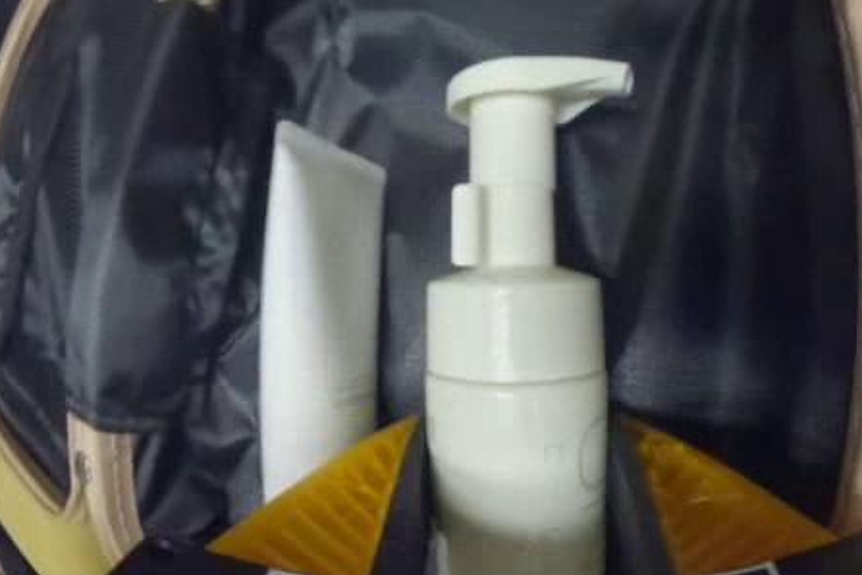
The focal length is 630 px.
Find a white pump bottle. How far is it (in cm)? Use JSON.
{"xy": [517, 410], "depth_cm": 11.7}
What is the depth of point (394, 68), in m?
0.227
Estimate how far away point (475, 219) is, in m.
0.135
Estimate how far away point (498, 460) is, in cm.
11.5
